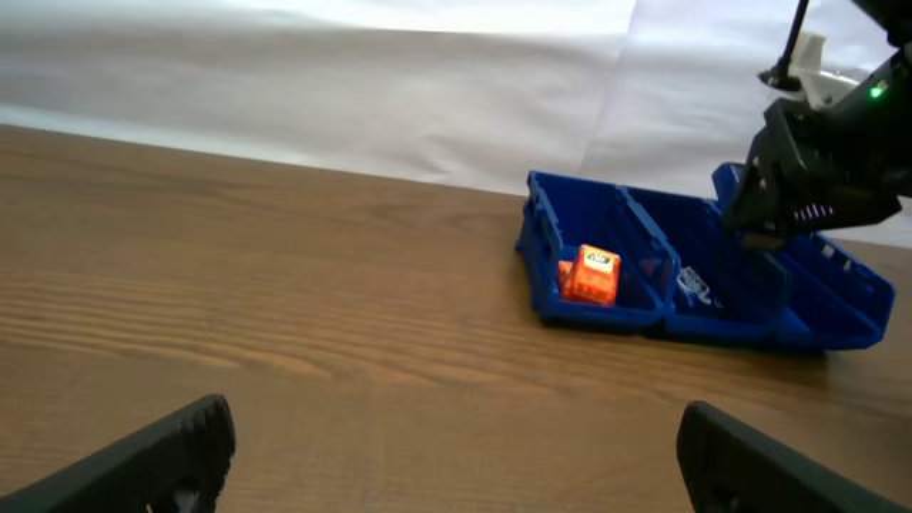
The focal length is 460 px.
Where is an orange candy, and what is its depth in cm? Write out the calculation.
Position in the image: (590, 285)
Opposite edges: (570, 271), (618, 279)
Size in the image = √((618 - 570)² + (279 - 271)²) = 49 px
Physical size ≈ 4.1 cm
Depth = focal length × physical size / size in the image = 460 × 4.1 / 49 = 38.5 cm
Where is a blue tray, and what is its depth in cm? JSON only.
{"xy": [805, 299], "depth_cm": 45.8}
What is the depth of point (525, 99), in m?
0.552
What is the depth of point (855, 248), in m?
0.656
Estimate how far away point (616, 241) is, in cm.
45.9
